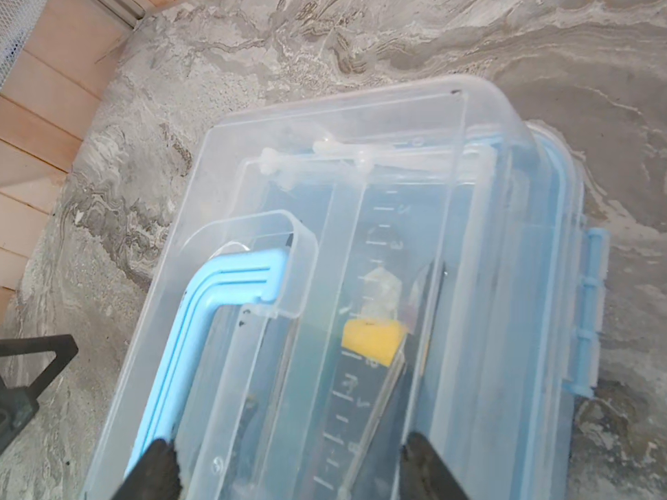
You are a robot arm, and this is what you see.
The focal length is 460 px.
Operator: left or right to line up w/ the handle at x=215, y=287? Answer in a sentence.
Robot: It's left for the handle at x=215, y=287.
Operator: From the camera, how far is the handle at x=215, y=287? Tell me briefly.
Robot: Looks like 16.9 centimeters.
